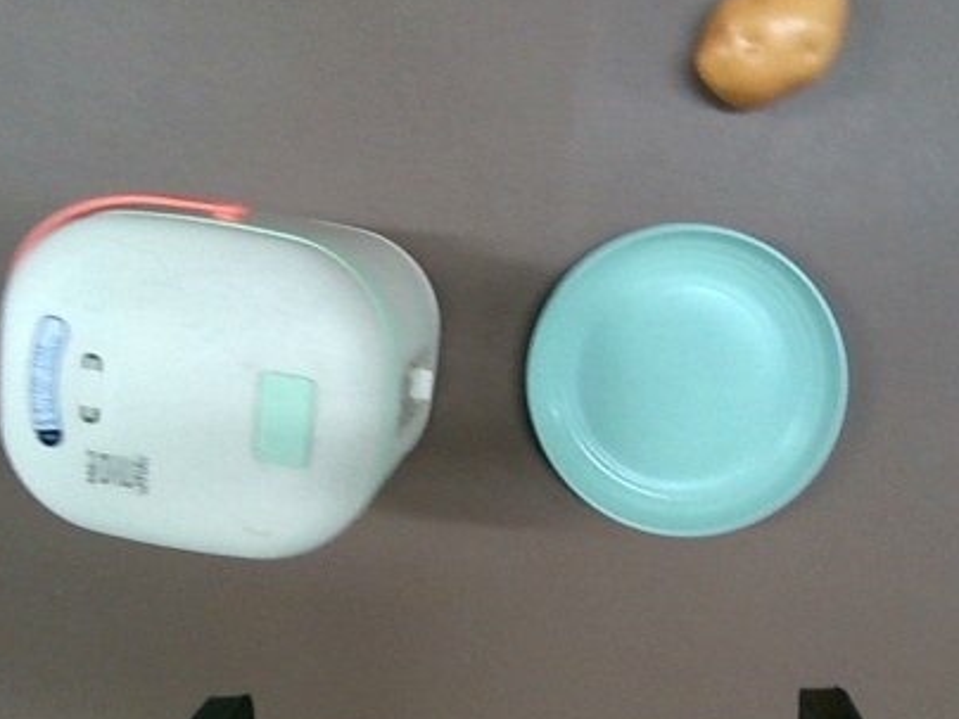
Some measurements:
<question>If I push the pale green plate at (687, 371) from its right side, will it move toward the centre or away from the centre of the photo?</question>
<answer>toward the centre</answer>
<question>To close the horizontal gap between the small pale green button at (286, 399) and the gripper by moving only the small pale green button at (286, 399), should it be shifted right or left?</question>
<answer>right</answer>
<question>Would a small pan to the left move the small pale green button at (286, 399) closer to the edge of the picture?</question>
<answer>no</answer>
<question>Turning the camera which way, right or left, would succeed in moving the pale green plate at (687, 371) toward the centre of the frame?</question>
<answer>right</answer>
